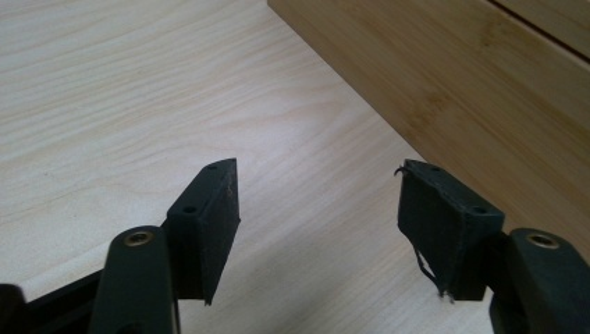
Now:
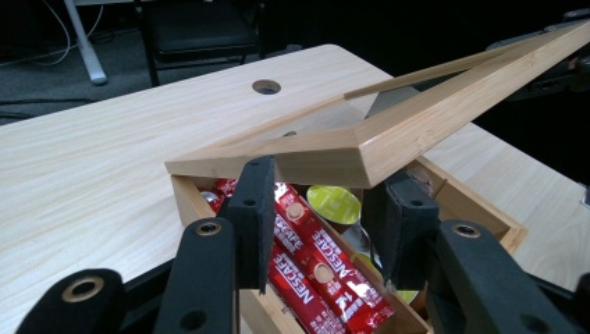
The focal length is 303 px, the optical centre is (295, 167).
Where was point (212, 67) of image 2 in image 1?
out of view
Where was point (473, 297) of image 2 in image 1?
on the gripper
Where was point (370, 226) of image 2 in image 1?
on the gripper
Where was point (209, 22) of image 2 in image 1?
out of view
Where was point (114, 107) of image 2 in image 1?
out of view
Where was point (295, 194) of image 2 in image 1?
out of view
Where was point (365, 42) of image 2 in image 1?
out of view
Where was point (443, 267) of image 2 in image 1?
on the gripper
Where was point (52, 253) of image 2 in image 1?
[91, 22]
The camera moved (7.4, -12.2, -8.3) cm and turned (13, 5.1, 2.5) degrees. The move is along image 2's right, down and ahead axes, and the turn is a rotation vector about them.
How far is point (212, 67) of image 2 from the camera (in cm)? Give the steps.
In image 1: out of view, so can't triangulate
Depth by eye ≈ 177.0 cm
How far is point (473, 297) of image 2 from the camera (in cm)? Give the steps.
In image 1: it moves with the camera, so can't triangulate
Depth by eye ≈ 5.2 cm
